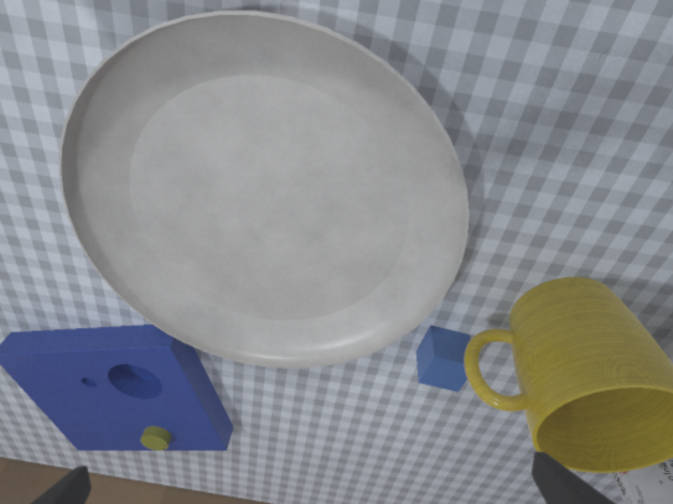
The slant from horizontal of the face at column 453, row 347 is 90°.
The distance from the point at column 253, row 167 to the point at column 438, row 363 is 20.3 cm.
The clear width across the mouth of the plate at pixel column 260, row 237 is 26.9 cm.
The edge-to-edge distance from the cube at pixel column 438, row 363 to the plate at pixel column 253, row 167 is 2.5 cm.
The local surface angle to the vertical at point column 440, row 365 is 89°.
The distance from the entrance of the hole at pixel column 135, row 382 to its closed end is 2.2 cm.
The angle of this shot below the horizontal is 54°.
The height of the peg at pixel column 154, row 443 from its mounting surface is 1.0 cm.
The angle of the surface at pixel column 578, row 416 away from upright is 3°.
